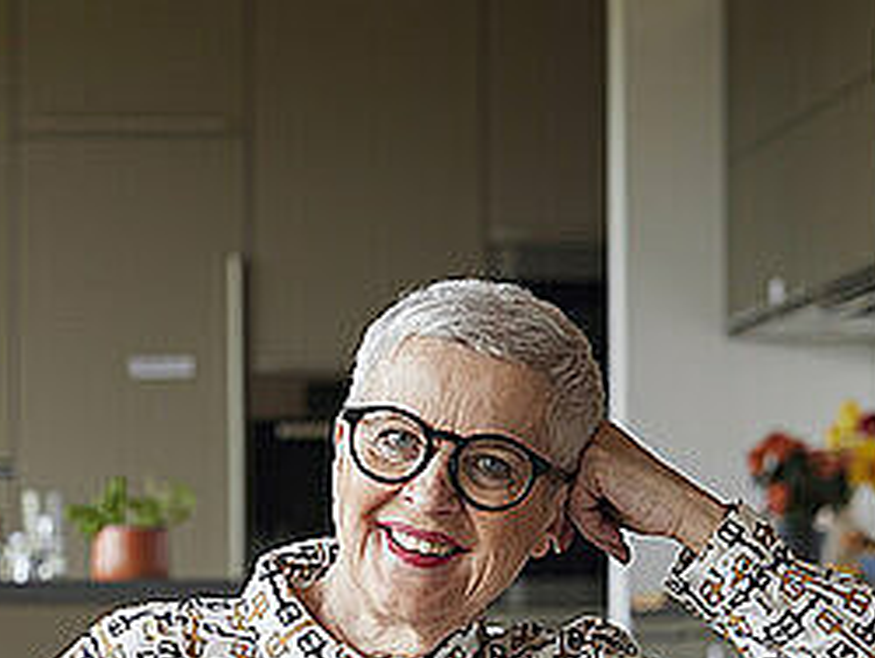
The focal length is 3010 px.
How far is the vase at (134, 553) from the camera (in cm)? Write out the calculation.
Edge pixels: (89, 552), (168, 552)
Physical size ≈ 15.4 cm
Size in the image = 168 − 89 = 79 px
Depth = focal length × physical size / size in the image = 3010 × 15.4 / 79 = 586.8 cm
